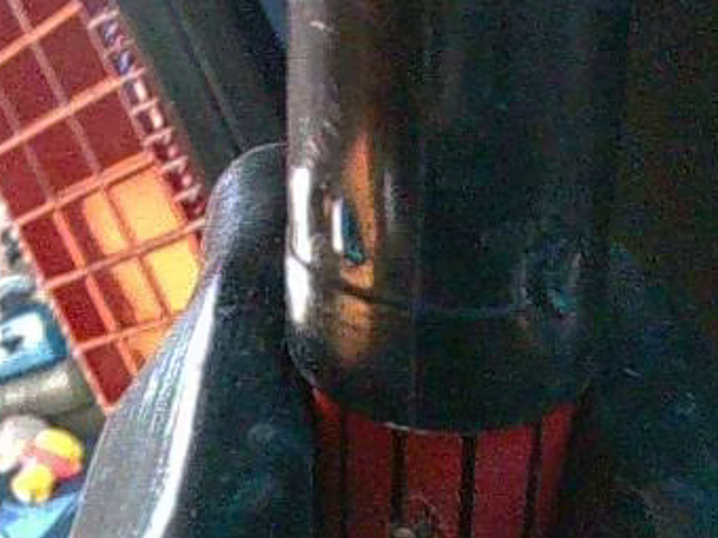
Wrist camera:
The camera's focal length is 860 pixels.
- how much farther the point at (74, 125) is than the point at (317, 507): 18 in.
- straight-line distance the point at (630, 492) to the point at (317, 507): 1 in.
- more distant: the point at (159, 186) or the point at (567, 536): The point at (159, 186).
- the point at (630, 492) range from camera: 2 in.
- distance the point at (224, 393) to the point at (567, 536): 1 in.
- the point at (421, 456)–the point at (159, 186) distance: 19 in.
